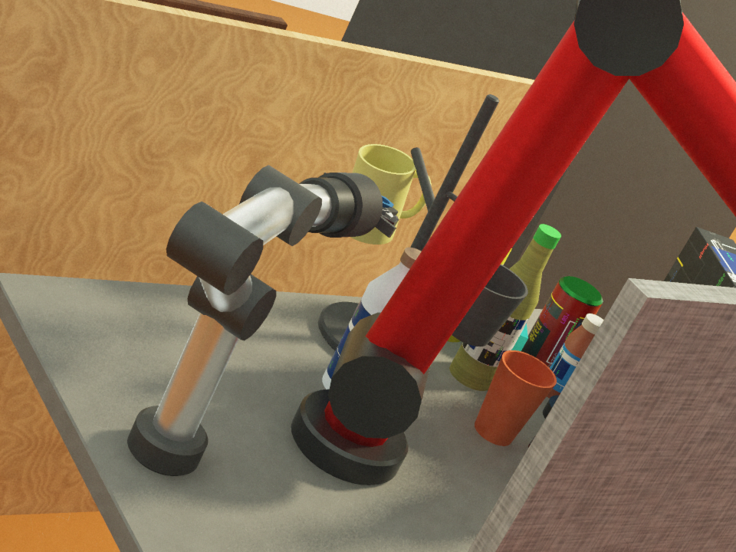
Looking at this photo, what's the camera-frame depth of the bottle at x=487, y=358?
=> ~1.89 metres
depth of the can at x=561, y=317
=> ~2.00 metres
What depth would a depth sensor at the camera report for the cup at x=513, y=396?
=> ~1.77 metres
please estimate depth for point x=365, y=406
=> ~1.58 metres
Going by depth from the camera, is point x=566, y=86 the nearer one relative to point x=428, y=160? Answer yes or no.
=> Yes
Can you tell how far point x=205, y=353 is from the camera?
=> ~1.44 metres
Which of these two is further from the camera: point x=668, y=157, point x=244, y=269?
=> Point x=668, y=157
